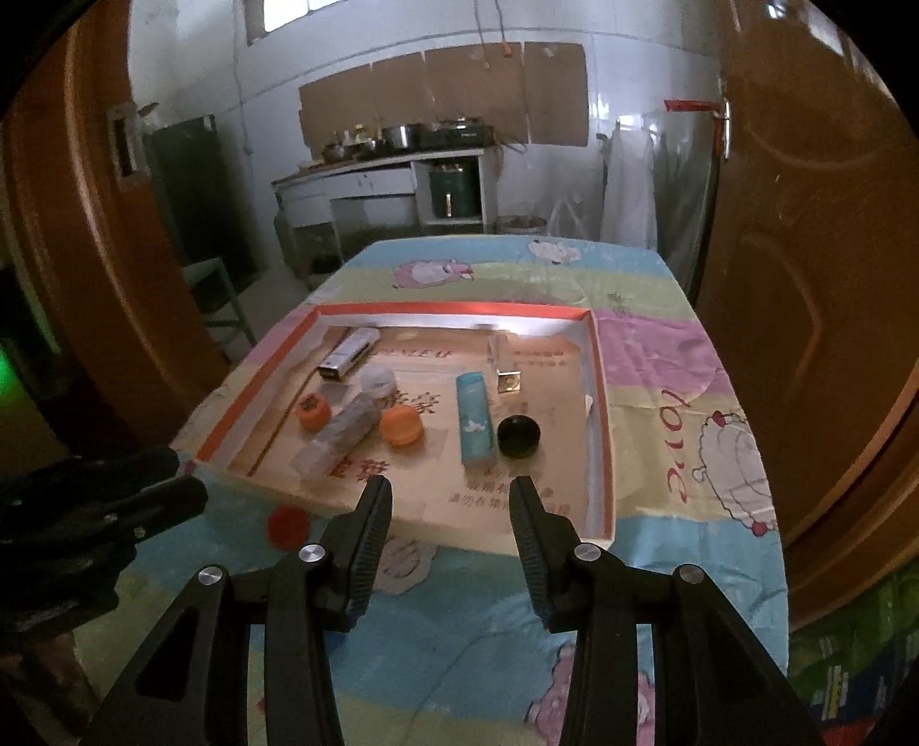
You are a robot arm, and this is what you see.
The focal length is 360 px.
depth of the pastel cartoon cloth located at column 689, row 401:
0.26 meters
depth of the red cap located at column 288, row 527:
0.21 meters
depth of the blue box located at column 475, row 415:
0.26 meters
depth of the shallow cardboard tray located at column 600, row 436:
0.23 meters
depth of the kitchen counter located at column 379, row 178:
1.49 meters
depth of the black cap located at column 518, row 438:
0.24 meters
